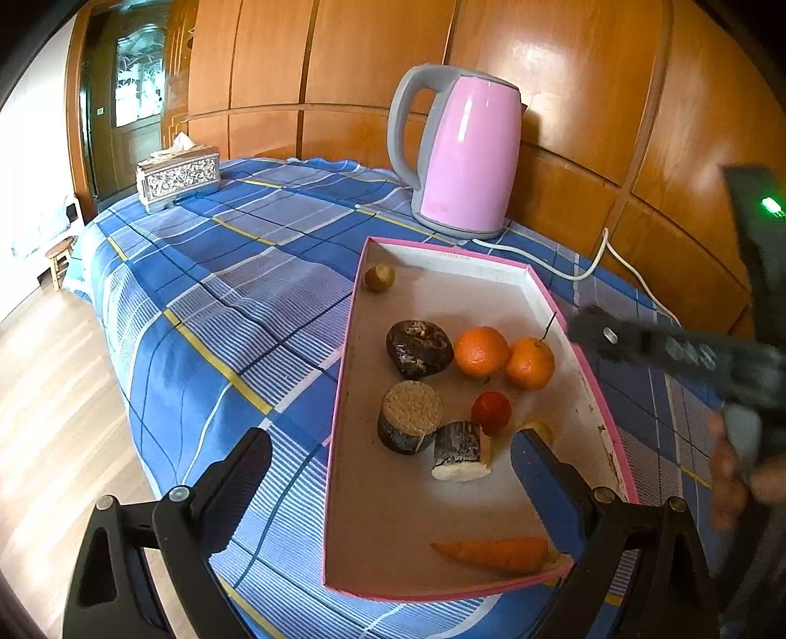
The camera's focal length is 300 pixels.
the dark brown fruit seen at (419, 348) breadth (inches) ... 1.8
the small red fruit seen at (491, 412) camera depth (inches) ... 6.9
d(the small yellow-green fruit seen at (378, 278), the carrot seen at (496, 554)) (inches) ... 9.0
range to the silver tissue box seen at (177, 178) (inches) ... 15.7
